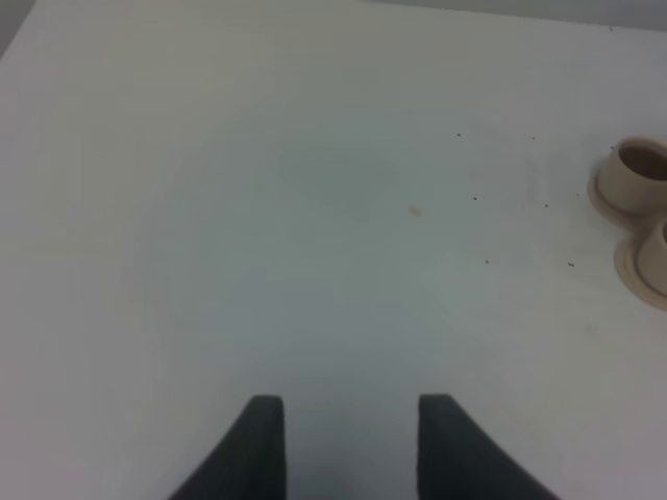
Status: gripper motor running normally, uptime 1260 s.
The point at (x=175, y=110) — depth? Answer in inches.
15.6
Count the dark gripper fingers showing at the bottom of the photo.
Two gripper fingers
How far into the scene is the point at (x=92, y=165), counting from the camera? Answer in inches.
14.3
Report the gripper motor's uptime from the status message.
The gripper motor's uptime is 1260 s.
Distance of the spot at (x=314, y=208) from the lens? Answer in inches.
13.9
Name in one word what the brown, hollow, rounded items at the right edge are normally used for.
Drinking
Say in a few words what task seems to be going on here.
Possibly handling cups and saucers
